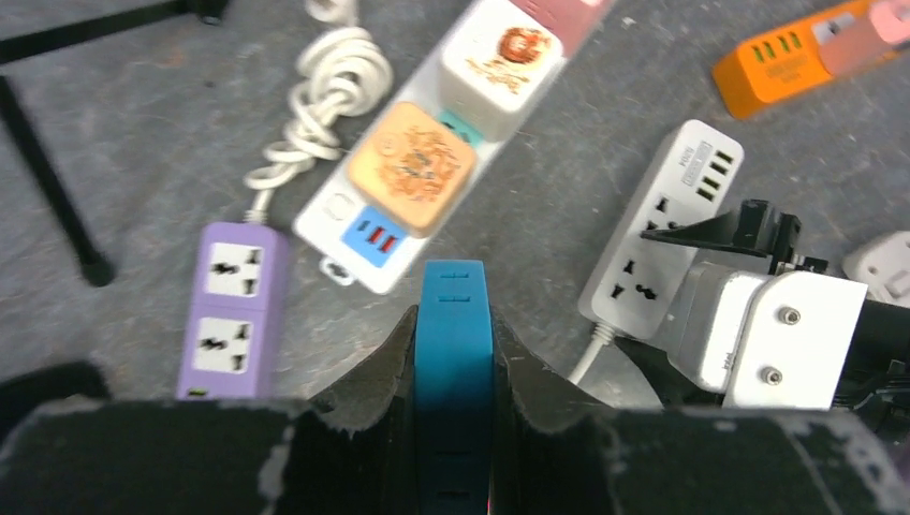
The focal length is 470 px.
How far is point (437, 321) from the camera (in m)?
0.10
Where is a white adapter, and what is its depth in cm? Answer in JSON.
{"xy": [684, 187], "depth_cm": 32.2}
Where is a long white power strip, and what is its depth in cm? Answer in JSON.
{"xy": [380, 208], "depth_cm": 27.5}
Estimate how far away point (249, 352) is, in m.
0.30
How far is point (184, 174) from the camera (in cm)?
33.8
